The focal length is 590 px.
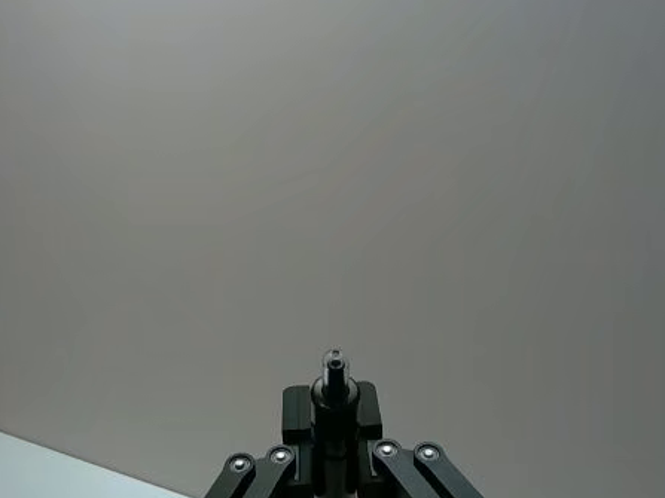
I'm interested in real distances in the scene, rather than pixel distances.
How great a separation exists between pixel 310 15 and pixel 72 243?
402 mm

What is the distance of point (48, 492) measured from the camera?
690 millimetres

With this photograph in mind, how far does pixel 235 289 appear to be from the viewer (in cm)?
57.7

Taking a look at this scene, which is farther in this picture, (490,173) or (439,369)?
(439,369)

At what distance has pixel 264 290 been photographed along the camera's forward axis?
56.1cm

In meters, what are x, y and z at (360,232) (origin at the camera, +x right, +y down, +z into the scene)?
(0.024, -0.014, 0.496)

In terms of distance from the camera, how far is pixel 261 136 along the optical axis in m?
0.526

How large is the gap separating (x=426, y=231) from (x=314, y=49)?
0.177 meters

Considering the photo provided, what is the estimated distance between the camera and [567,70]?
0.391 meters

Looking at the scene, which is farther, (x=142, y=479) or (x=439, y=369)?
(x=142, y=479)

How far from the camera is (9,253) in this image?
2.474 feet

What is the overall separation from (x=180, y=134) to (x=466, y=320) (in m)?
0.323

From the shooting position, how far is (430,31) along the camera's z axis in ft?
1.414

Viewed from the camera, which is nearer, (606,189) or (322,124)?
(606,189)

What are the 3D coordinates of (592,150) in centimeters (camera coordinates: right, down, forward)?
(17.4, -6.6, 39.3)

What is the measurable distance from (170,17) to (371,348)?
36.2 centimetres

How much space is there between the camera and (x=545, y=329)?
435 mm

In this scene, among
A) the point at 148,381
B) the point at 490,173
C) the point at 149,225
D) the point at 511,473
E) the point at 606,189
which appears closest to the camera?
the point at 606,189

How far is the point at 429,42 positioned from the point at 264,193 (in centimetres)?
20.0

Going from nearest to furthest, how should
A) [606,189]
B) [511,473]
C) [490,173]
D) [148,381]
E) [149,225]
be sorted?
[606,189] → [490,173] → [511,473] → [149,225] → [148,381]

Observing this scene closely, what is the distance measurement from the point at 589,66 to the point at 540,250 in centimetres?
13.0

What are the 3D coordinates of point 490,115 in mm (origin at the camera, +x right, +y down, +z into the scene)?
(114, -97, 422)

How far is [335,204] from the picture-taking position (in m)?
0.502
